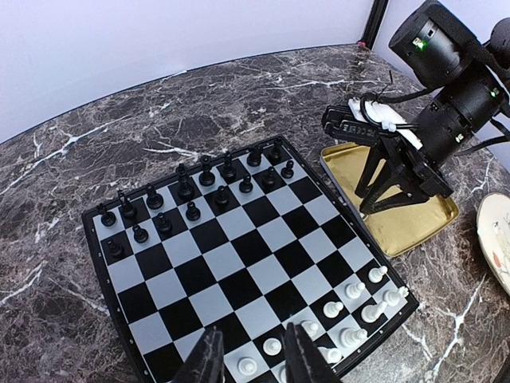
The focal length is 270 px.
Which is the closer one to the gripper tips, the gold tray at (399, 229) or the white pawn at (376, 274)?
white pawn
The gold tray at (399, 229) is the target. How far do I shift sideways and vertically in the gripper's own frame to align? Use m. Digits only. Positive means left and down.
(-0.192, 0.084)
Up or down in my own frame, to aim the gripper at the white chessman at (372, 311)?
down
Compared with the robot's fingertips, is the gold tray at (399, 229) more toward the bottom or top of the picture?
top
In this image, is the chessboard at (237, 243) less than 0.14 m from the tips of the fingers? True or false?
false
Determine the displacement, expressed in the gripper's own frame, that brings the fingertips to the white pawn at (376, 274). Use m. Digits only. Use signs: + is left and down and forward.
(-0.130, 0.094, 0.136)
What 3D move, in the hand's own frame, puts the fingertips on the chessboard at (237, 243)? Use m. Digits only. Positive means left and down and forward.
(0.014, 0.072, 0.167)
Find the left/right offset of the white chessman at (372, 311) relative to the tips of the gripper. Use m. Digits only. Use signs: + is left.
-0.113
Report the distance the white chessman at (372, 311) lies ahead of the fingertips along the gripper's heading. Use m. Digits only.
0.096
